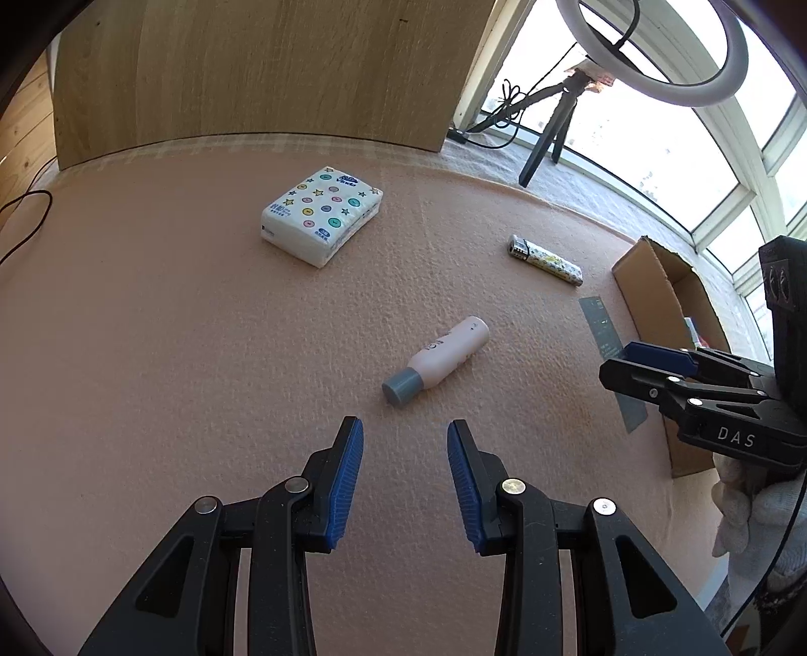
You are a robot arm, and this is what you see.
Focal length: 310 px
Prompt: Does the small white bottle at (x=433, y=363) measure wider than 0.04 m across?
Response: nope

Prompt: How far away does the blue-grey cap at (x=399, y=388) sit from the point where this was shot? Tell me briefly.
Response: 0.153 m, roughly.

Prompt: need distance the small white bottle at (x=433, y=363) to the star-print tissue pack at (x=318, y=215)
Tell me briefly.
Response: 0.114 m or so.

